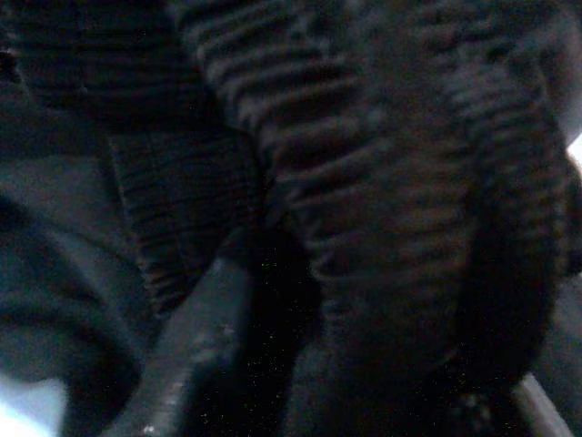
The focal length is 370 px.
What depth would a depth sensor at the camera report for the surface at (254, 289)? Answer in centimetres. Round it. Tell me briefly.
6 cm or so.
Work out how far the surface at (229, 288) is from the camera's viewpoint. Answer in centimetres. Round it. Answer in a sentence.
I'd estimate 6 cm.
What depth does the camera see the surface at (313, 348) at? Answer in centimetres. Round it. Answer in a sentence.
I'd say 6 cm.
